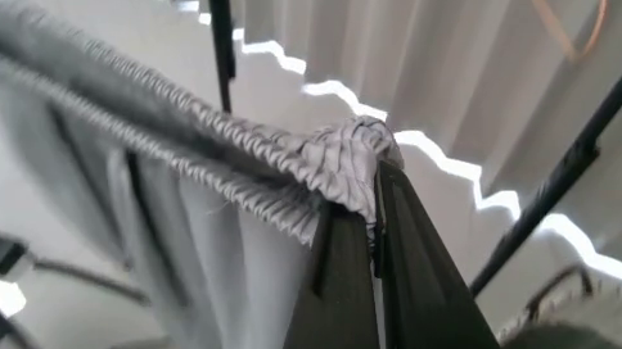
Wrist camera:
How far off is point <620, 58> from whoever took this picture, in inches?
36.9 in

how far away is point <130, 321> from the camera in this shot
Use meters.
1.057 m

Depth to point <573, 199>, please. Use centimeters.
119.9 cm

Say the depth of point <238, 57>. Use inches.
72.4 in

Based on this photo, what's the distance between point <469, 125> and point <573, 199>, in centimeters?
38.6 cm

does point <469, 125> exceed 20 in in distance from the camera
yes

